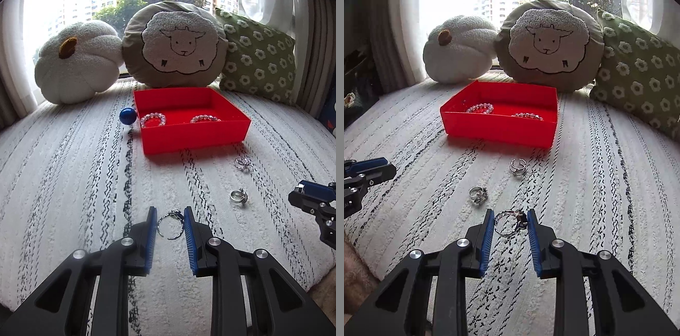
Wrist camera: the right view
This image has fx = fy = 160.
I'm trying to tell which is farther from the camera, point x=644, y=156 or point x=493, y=191.
Answer:
point x=644, y=156
How far does point x=558, y=203 lie from the point of view of this shot in cm?
Answer:
19.1
What is the distance between the camera and point x=378, y=190 in cm?
Answer:
19.5
Depth-wise, point x=444, y=238 or point x=461, y=127: which comes first?
Answer:
point x=444, y=238
Camera distance of point x=545, y=76 in cm?
Answer:
42.1
Let me check the distance from point x=493, y=191 to point x=378, y=190. I need it in cm.
Answer:
20.0
